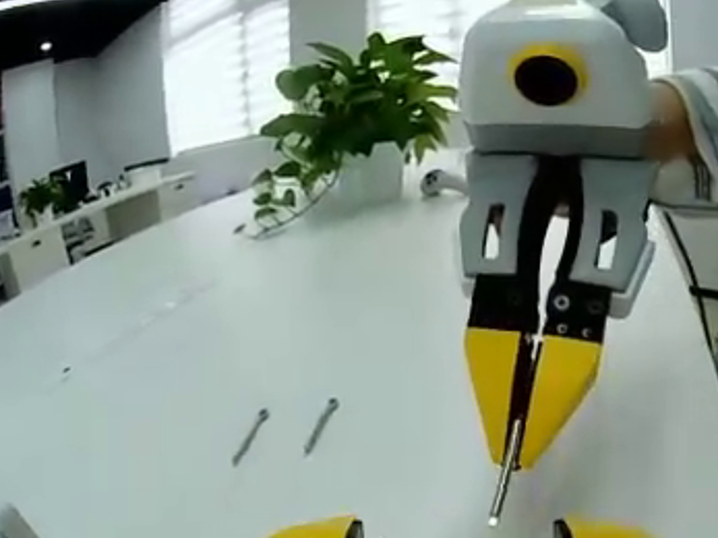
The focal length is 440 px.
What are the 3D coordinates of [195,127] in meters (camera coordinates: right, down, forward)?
(-1.525, -1.307, 3.672)

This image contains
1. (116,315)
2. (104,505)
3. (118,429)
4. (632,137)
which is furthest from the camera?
(116,315)

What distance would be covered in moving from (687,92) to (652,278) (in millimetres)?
302

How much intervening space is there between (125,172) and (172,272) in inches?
142.00

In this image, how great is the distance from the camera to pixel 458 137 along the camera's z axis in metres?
2.33

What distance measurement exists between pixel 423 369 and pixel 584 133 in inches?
8.57

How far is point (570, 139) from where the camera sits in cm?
15.4

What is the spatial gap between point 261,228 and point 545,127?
701 mm

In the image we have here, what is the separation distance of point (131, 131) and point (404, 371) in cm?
498.4

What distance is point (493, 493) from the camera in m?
0.20

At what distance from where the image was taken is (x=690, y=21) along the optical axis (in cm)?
147.9

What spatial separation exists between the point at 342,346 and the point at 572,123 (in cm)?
27.0

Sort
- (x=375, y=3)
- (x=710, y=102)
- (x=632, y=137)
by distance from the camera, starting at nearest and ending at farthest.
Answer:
(x=632, y=137)
(x=710, y=102)
(x=375, y=3)

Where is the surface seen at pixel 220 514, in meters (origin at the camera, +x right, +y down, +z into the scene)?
(-0.084, 0.130, 0.208)

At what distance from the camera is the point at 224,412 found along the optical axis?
299mm

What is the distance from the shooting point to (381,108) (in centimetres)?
80.2

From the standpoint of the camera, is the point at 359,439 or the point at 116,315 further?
the point at 116,315

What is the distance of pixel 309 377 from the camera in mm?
328

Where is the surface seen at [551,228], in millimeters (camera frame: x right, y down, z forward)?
(292, -68, 627)

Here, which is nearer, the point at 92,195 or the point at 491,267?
the point at 491,267

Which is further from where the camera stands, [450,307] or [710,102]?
[450,307]

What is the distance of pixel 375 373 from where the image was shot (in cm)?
32.1

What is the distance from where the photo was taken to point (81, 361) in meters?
0.41
